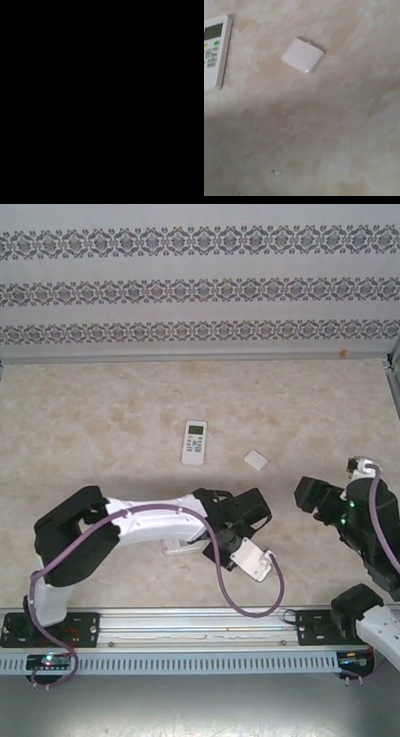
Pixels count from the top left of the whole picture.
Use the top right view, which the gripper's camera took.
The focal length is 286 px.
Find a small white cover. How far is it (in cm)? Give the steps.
Pixel: (302, 55)
Edges: (295, 68), (312, 42)
Span in pixels = √((312 − 295)² + (68 − 42)²) = 31 px
True span ≈ 4.0 cm
Distance = focal length × true span / span in pixels = 286 × 4.0 / 31 = 36.9 cm
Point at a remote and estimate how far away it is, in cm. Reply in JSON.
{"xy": [211, 53], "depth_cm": 43.9}
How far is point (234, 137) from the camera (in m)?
0.372
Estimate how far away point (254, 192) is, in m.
0.327
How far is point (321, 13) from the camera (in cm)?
39.9
